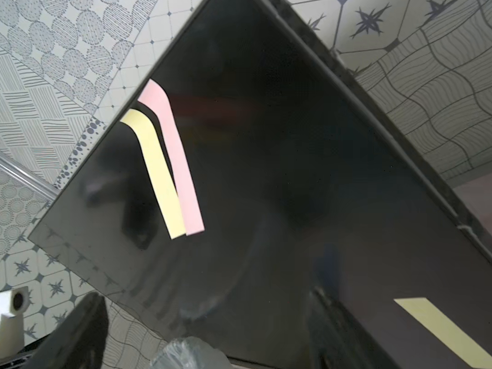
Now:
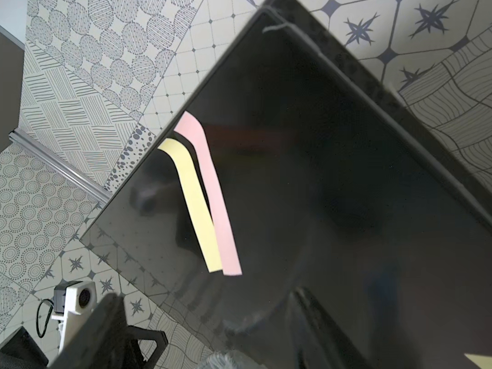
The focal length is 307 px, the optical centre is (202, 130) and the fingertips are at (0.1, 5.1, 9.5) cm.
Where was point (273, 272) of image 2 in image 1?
[229, 255]
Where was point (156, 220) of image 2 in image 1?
[104, 213]
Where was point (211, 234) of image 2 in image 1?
[174, 201]
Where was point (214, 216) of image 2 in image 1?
[178, 183]
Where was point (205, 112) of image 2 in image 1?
[170, 81]
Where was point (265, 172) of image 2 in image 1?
[227, 148]
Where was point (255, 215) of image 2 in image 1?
[215, 192]
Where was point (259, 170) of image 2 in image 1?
[221, 146]
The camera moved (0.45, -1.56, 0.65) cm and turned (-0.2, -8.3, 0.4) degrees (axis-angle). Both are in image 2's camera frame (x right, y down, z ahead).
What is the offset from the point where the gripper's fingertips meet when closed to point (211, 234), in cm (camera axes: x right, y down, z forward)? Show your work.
In image 1: (174, 201)
Lens distortion: small
Without the rotation = (174, 201) rotated by (0.2, 8.3, -0.4) degrees = (219, 200)
Disparity in y = 200 - 234 = -34 px
Pixels from centre = 200 - 130 = 70 px
Depth = (focal length * move down - pixels from centre * move ahead) / disparity = (307 * (-1.56) - 70 * 0.65) / (-34) = (-478.92 - 45.5) / (-34) = -524.42 / (-34) = 15.4 cm
Right of the camera ≈ 0.4 cm
Down from the camera ≈ 4.9 cm
From the fingertips = (right, down, depth) - fingertips = (0.4, 4.9, 15.4) - (0.1, 5.1, 9.5) = (0.3, -0.2, 5.9) cm
If I closed now, would that point be between the fingertips? no
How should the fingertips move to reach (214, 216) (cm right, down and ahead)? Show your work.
In image 1: (178, 183)
Lens distortion: small
Without the rotation = (178, 183) rotated by (0.2, 8.3, -0.4) degrees = (223, 182)
Disparity in y = 182 - 216 = -34 px
Pixels from centre = 182 - 130 = 52 px
Depth = (focal length * move down - pixels from centre * move ahead) / disparity = (307 * (-1.56) - 52 * 0.65) / (-34) = (-478.92 - 33.8) / (-34) = -512.72 / (-34) = 15.1 cm
Right of the camera ≈ 0.6 cm
Down from the camera ≈ 4.0 cm
From the fingertips = (right, down, depth) - fingertips = (0.6, 4.0, 15.1) - (0.1, 5.1, 9.5) = (0.5, -1.1, 5.6) cm
If I closed now, would that point be between the fingertips? no
